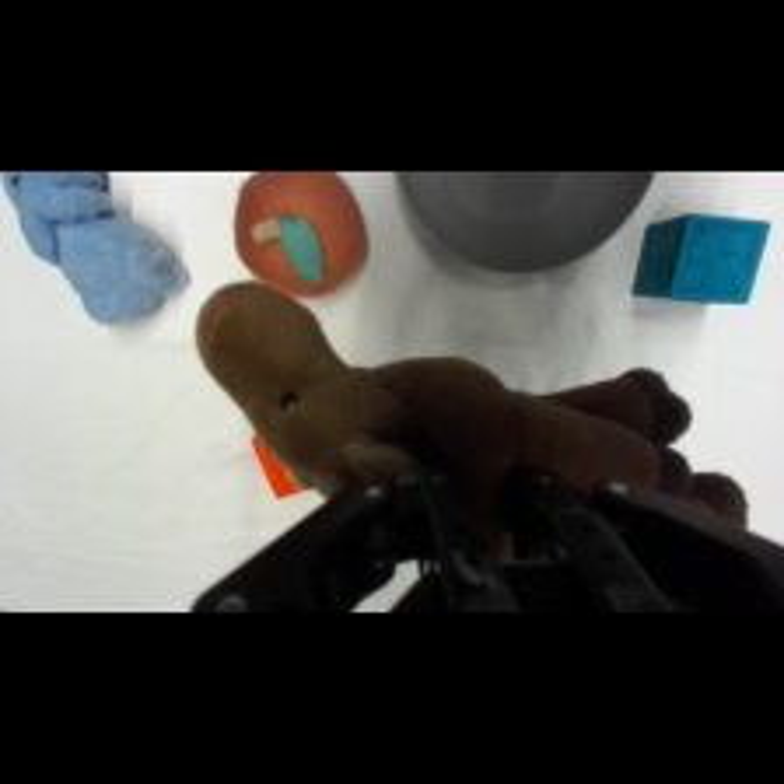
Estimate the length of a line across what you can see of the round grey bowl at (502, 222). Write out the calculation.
Physical span ≈ 13.9 cm
Opposite edges: (421, 222), (624, 222)
Span in the image = 624 - 421 = 203 px
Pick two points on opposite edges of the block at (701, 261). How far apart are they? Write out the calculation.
Physical span ≈ 5.4 cm
Opposite edges: (697, 298), (706, 218)
Span in the image = sqrt((706 - 697)^2 + (298 - 218)^2) = 81 px
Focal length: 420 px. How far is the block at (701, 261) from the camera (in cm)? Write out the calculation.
Distance = focal length * physical span / span in the image = 420 * 5.4 / 81 = 28.0 cm
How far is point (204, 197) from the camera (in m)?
0.357
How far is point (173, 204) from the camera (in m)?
0.359
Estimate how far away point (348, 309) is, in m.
0.371
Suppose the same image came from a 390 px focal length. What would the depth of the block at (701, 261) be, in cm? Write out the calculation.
Distance = focal length * physical span / span in the image = 390 * 5.4 / 81 = 26.0 cm
